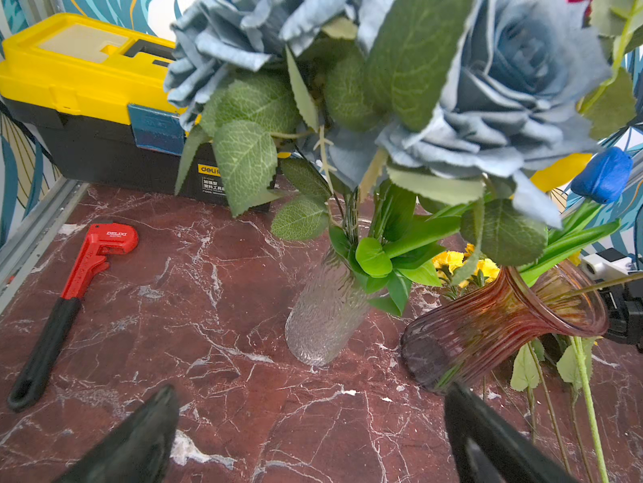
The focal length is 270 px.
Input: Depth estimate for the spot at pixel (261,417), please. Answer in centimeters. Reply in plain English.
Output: The spot at pixel (261,417) sits 31.3 centimeters from the camera.
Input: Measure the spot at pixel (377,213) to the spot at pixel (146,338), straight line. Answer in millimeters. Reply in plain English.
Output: The Euclidean distance from the spot at pixel (377,213) to the spot at pixel (146,338) measures 307 millimeters.
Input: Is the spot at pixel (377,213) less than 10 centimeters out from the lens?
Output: no
